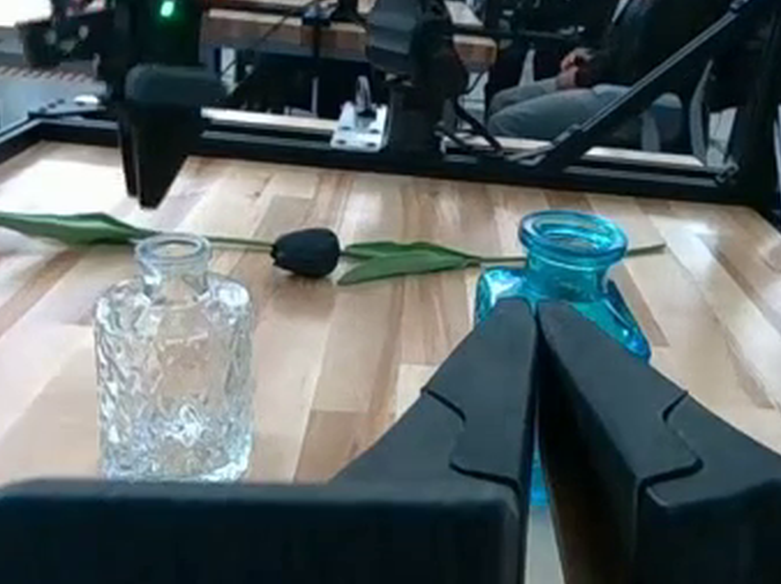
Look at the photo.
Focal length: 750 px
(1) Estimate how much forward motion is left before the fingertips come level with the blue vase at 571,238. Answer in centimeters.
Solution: 19.0 centimeters
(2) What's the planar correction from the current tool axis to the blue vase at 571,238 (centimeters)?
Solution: Right: 3.0 centimeters, down: 6.3 centimeters
